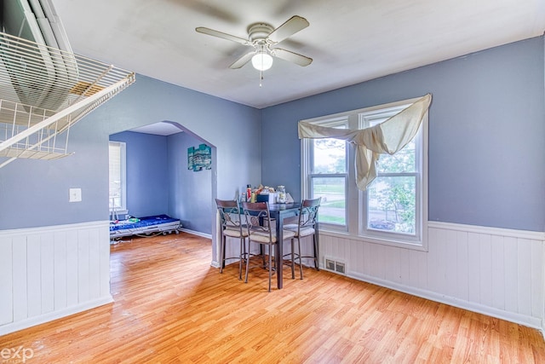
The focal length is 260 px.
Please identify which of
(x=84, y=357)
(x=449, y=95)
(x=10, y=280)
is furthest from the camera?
(x=449, y=95)

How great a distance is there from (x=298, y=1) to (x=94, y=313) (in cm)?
304

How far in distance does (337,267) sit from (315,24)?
2.69 metres

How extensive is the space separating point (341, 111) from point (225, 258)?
2401 millimetres

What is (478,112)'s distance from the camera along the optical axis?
238cm

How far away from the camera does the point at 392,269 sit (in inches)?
114

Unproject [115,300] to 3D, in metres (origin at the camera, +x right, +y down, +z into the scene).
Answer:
(-1.57, 1.19, 2.63)

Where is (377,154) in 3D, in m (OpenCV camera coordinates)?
(1.16, -0.30, 2.89)

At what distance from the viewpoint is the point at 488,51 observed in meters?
2.32

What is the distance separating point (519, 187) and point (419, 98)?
117 centimetres

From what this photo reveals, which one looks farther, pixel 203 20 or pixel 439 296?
pixel 439 296

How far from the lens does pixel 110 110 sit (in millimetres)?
2631

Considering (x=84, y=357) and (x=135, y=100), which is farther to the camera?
(x=135, y=100)

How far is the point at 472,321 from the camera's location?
224 cm

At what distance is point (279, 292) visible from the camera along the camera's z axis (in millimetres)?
2805

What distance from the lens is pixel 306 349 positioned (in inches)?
74.4

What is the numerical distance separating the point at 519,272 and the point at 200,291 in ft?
9.71

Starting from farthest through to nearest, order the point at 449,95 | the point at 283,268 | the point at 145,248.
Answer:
the point at 145,248 > the point at 283,268 > the point at 449,95

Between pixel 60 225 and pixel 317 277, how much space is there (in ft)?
8.93

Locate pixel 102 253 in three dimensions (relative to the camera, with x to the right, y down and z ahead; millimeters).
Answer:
(-1675, 705, 2590)

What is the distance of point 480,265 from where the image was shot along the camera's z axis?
2.38m

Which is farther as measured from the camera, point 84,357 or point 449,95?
point 449,95

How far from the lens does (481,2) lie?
5.64ft
